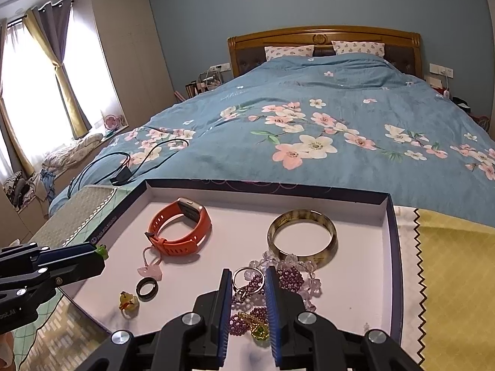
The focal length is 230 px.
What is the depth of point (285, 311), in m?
0.09
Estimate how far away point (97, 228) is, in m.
0.23
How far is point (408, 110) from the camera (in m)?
0.68
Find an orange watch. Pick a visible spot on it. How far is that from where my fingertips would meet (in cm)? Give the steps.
Where the fingertips would meet: at (248, 282), depth: about 12.9 cm
Orange watch: at (186, 246), depth: about 20.6 cm
Forward = object depth - fingertip depth = 20.6 - 12.9 = 7.7 cm
Right of the fingertips: about -5.7 cm
Down from the fingertips: about -1.1 cm
Distance = sqrt(forward^2 + right^2 + down^2) = sqrt(7.7^2 + (-5.7)^2 + (-1.1)^2) = 9.6 cm
